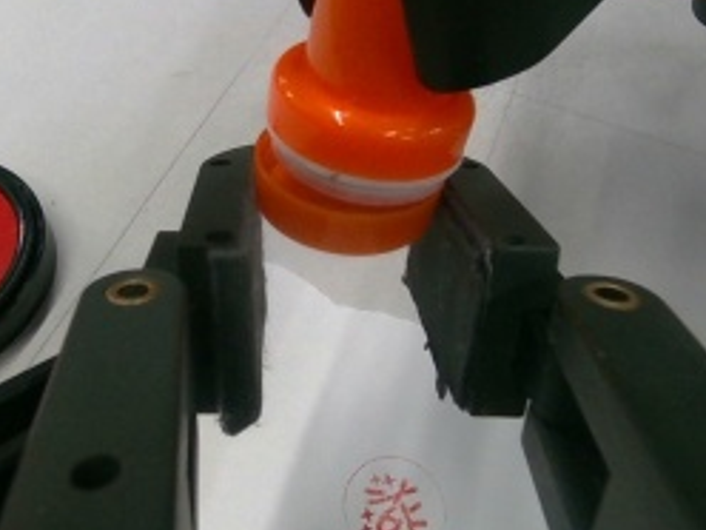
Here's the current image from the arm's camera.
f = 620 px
<question>I'm trying to tell which is farther from the camera, point 55,297 or point 704,32.</question>
<answer>point 704,32</answer>
<question>What's nearer the camera in this picture, the orange stamp located at 362,160 or point 112,41?</question>
<answer>orange stamp located at 362,160</answer>
<question>Depth reading at point 269,38, in cm? Number only.</question>
<answer>23.1</answer>
